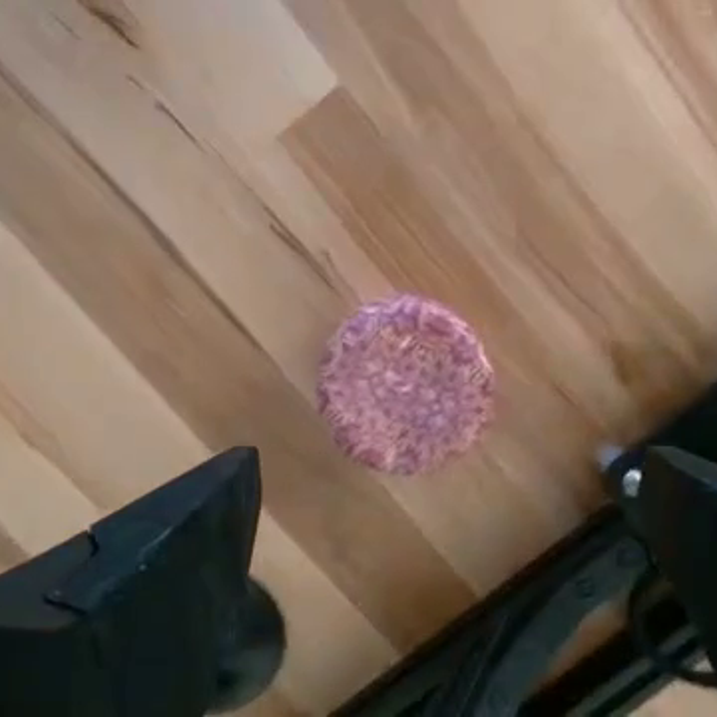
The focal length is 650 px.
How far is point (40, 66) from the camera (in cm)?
23.7
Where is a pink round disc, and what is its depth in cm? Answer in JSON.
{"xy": [407, 385], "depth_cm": 22.9}
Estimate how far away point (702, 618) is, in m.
0.090
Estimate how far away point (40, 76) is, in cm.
23.8
